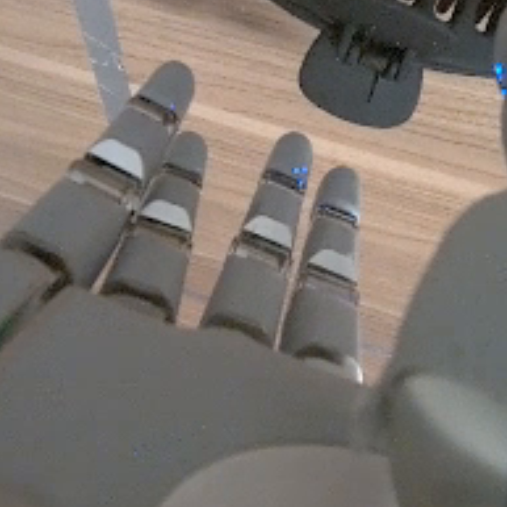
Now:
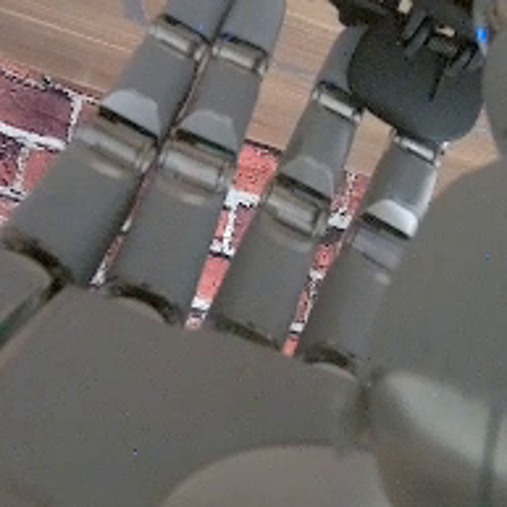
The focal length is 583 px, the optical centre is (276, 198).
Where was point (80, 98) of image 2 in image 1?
hidden
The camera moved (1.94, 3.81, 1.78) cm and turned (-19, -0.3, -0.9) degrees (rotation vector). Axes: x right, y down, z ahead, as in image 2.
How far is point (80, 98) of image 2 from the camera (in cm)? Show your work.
Match in image 1: hidden, so can't triangulate
Depth by eye ≈ 76.1 cm
